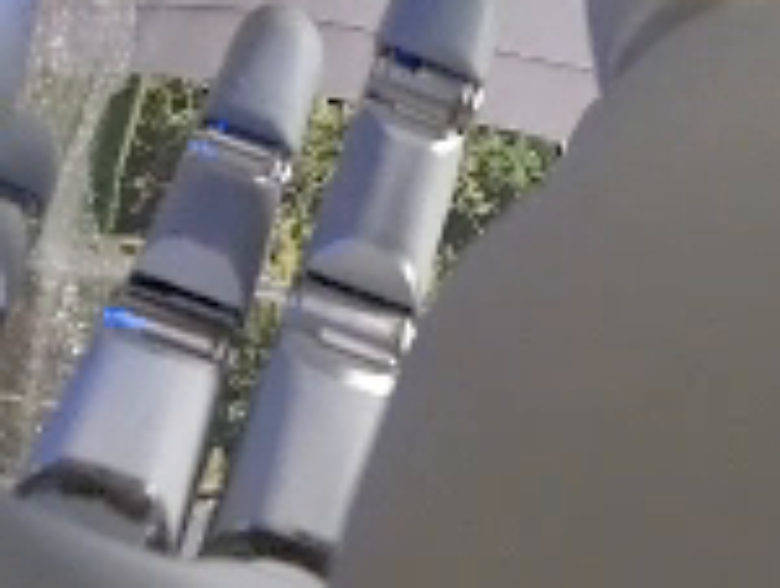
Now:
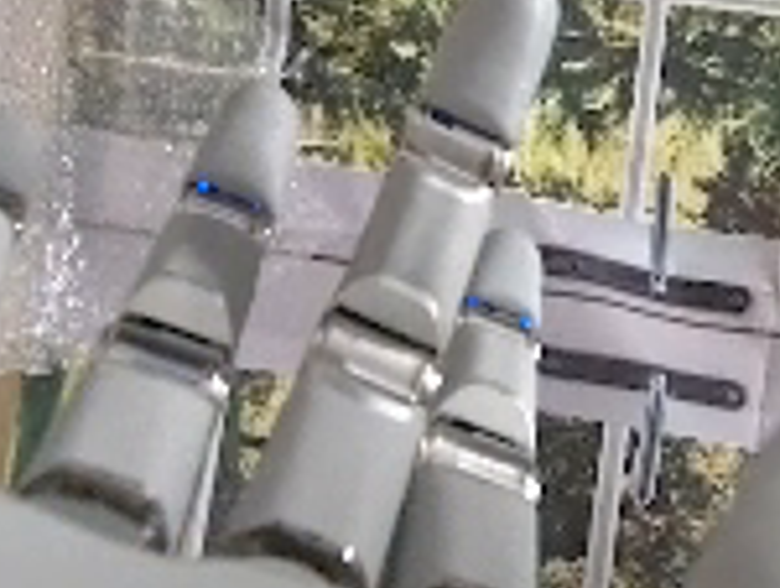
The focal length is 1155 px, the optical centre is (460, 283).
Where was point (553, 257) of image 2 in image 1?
out of view
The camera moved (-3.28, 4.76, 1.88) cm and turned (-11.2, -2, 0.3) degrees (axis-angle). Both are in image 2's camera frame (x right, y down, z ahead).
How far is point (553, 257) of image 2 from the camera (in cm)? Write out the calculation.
Match in image 1: out of view, so can't triangulate
Estimated depth ≈ 58.4 cm
